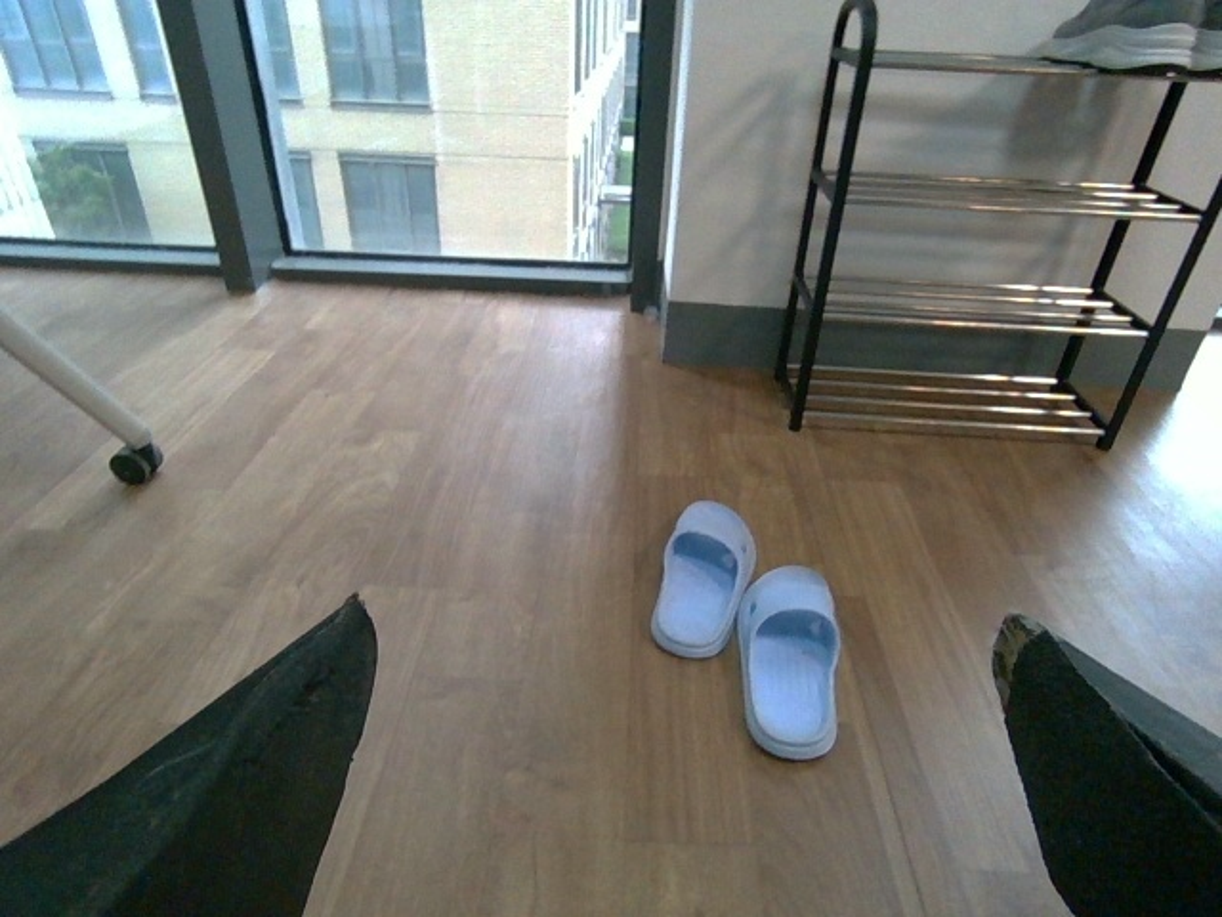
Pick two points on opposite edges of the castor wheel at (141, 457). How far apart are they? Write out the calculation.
Actual size ≈ 6.4 cm
Opposite edges: (120, 479), (154, 445)
Size in pixels = sqrt((154 - 120)^2 + (479 - 445)^2) = 48 px
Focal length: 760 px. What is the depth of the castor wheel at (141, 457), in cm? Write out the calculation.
Distance = focal length * actual size / size in pixels = 760 * 6.4 / 48 = 101.3 cm
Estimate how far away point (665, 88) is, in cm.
144.9
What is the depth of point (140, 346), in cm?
149.8
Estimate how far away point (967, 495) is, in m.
1.023
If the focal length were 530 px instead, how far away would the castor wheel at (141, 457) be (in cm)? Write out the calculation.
Distance = focal length * actual size / size in pixels = 530 * 6.4 / 48 = 70.7 cm
